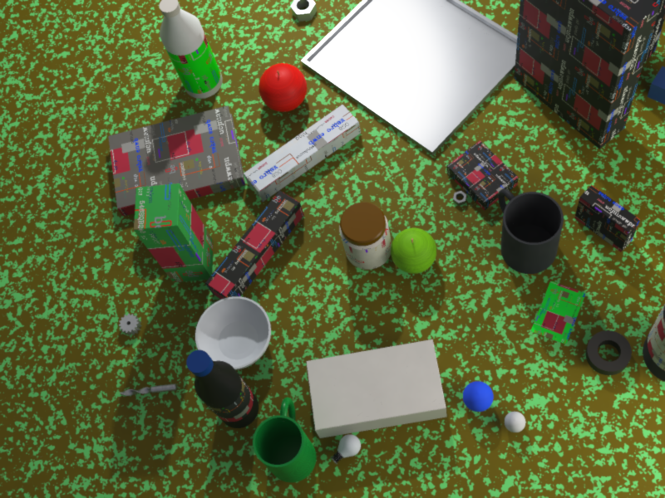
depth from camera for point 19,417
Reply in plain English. 1.41 meters, roughly.
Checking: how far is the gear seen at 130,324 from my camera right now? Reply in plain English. About 1.44 meters.
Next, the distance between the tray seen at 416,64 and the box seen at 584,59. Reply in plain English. 0.33 meters
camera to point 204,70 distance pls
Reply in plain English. Point 204,70 sits about 1.55 meters away.
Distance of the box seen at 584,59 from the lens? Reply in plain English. The box seen at 584,59 sits about 1.33 meters away.
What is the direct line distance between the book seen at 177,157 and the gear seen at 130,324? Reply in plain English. It's about 0.29 meters.
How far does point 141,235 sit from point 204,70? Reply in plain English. ~0.37 meters
